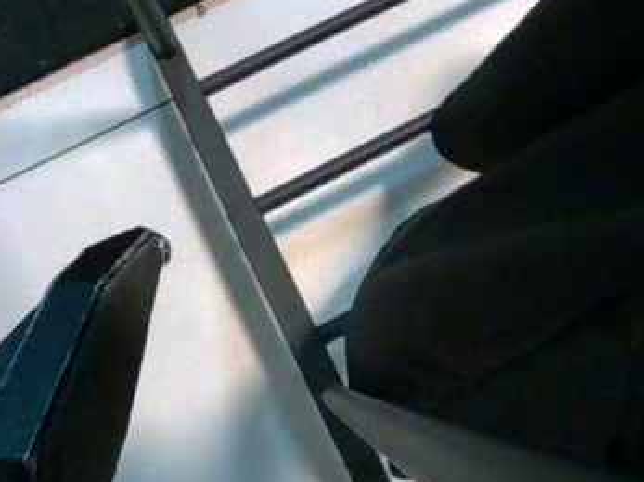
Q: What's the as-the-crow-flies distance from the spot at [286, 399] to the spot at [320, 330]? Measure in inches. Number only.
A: 2.5
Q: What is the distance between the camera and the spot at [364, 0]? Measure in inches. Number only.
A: 28.8
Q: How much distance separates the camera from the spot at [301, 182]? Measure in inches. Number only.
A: 27.6
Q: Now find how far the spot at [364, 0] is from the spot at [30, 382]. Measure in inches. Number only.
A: 27.9
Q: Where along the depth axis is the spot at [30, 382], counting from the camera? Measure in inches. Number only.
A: 2.9
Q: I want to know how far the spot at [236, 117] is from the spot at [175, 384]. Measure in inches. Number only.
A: 9.7
